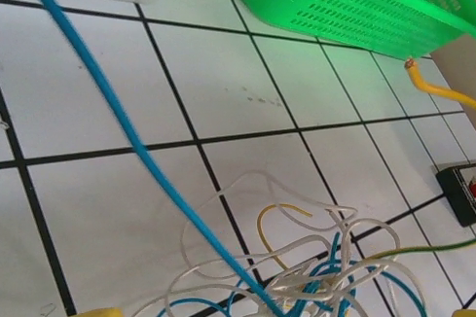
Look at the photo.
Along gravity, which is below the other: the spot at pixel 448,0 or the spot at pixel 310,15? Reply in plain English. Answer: It's the spot at pixel 310,15.
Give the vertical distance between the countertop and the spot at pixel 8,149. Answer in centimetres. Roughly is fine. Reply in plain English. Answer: Its height is 0 cm.
